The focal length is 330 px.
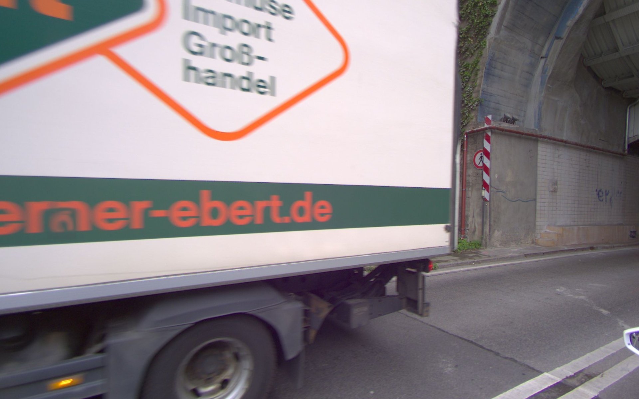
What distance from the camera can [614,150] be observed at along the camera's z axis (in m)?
13.6

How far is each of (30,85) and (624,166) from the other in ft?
64.8

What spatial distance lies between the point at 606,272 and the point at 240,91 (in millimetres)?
8841

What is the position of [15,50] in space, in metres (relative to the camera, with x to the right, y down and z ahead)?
(-1.27, -0.61, 1.36)

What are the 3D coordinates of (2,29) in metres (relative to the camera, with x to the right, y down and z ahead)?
(-1.34, -0.70, 1.38)

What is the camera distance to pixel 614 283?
6190mm

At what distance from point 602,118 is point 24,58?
698 inches

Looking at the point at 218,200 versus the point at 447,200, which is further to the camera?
the point at 447,200

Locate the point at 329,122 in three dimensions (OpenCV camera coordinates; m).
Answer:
(0.05, -0.51, 2.20)

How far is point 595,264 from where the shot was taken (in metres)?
8.02

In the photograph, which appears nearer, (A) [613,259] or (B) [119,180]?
(B) [119,180]

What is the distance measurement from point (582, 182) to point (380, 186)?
1422cm

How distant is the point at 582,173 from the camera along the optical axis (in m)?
12.8

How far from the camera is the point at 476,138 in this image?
300 centimetres

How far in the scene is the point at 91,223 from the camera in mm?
1515

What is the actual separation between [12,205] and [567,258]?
35.9 ft

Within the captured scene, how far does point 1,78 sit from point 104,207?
0.62m

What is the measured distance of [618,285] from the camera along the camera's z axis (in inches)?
238

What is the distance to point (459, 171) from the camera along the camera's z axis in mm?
2904

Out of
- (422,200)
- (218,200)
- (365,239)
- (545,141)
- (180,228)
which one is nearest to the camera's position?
(180,228)

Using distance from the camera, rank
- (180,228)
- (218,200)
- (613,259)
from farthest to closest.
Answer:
(613,259), (218,200), (180,228)

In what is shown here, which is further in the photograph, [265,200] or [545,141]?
[545,141]

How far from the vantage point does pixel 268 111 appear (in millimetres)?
1996
